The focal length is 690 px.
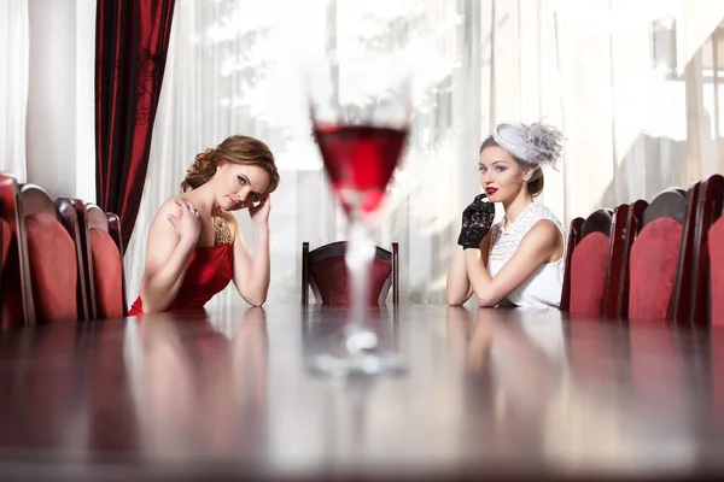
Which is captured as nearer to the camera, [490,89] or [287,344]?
[287,344]

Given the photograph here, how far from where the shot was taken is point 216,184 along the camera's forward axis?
280 centimetres

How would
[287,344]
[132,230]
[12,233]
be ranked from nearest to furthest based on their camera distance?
[287,344], [12,233], [132,230]

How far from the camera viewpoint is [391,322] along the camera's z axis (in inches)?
45.7

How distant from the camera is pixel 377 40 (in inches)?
168

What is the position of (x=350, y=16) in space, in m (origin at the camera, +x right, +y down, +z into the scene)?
(-0.07, -1.38, 4.27)

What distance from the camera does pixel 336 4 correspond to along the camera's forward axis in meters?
4.28

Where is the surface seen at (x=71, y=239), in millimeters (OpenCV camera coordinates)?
(-774, -5, 1853)

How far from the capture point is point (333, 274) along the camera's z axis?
3.84 meters

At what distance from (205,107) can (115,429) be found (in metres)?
4.07

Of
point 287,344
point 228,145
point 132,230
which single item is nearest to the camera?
point 287,344

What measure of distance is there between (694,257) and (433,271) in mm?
2544

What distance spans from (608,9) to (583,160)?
3.10 ft

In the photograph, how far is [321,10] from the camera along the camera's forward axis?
14.0 feet

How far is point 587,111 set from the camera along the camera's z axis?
423 cm

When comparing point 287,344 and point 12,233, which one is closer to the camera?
point 287,344

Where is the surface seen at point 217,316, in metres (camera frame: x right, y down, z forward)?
(-0.30, 0.16, 1.44)

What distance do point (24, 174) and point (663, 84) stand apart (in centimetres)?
352

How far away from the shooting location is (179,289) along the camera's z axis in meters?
2.76

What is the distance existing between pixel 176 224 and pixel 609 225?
1.57 meters

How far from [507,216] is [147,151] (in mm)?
2252

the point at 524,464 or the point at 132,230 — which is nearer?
the point at 524,464

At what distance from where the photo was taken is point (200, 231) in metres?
2.89
